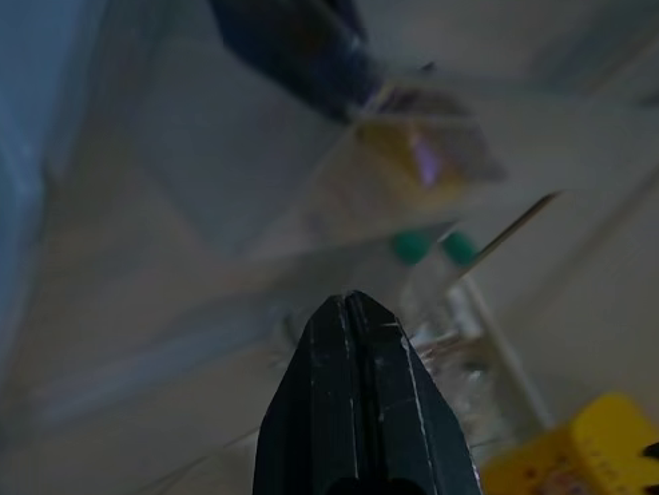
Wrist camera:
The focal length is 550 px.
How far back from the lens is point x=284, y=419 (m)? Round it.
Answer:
About 0.07 m
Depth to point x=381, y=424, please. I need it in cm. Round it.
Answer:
About 7 cm
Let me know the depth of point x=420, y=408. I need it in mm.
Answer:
About 74 mm
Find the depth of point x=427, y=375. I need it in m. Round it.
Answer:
About 0.08 m
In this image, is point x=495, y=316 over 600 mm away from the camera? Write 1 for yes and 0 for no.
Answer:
1
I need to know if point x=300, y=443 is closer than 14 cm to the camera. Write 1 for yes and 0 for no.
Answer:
1
